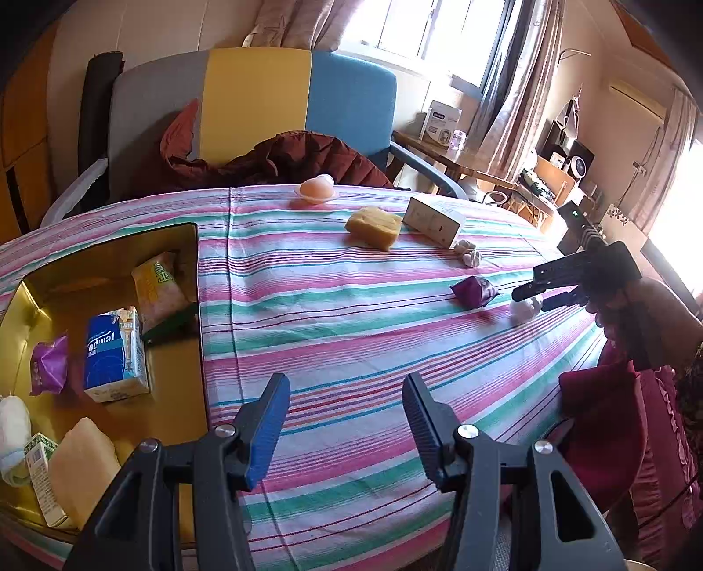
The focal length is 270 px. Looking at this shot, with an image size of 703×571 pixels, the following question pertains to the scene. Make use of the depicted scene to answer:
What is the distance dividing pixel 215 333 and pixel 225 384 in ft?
0.173

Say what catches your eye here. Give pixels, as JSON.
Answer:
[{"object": "gold box", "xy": [191, 246]}]

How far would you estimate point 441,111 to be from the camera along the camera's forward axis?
3.294ft

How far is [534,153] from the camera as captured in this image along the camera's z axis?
4.756 ft

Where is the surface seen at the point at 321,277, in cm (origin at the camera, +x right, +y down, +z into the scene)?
(-2.6, -3.1, 29.6)

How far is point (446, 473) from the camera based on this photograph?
6.3 centimetres

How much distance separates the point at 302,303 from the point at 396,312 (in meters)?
0.099

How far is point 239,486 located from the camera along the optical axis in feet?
0.200

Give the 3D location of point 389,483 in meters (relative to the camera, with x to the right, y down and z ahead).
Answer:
(0.031, 0.124, 0.158)

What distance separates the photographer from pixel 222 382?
0.617 feet

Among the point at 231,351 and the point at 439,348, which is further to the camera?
the point at 439,348

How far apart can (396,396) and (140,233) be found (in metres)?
0.298

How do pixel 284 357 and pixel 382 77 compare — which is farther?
pixel 382 77

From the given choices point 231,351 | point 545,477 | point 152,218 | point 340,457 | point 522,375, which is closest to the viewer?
point 545,477

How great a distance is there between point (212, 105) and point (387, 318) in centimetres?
92.4

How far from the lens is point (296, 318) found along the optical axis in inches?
9.71

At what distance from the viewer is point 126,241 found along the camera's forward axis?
212 mm

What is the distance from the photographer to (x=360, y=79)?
770mm
